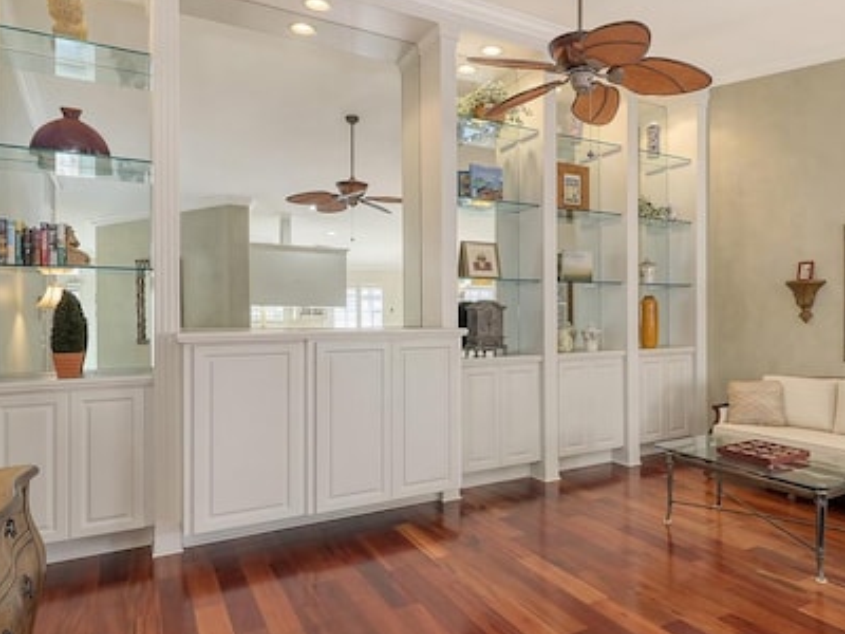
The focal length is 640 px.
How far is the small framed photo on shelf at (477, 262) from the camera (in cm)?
469.5
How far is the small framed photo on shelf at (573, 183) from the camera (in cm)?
508.6
